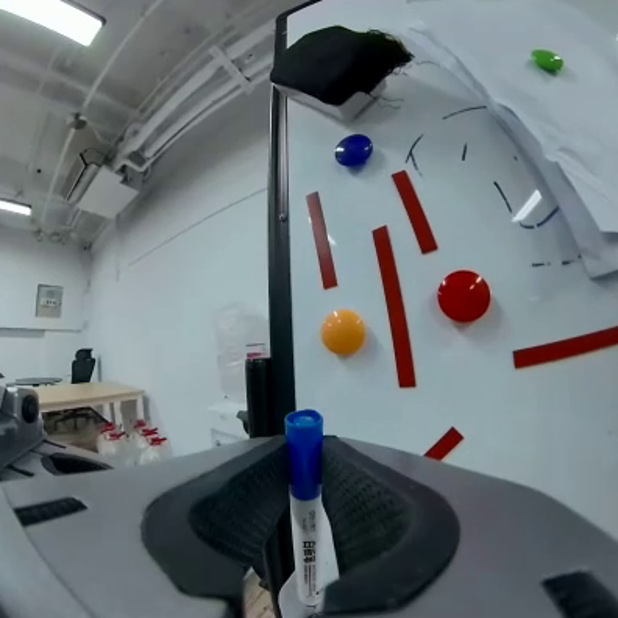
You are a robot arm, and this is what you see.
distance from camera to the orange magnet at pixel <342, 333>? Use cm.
Around 14.8 centimeters

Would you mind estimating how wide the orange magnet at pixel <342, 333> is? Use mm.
Around 27 millimeters

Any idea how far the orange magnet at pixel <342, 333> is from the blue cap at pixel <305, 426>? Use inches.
Around 2.6 inches

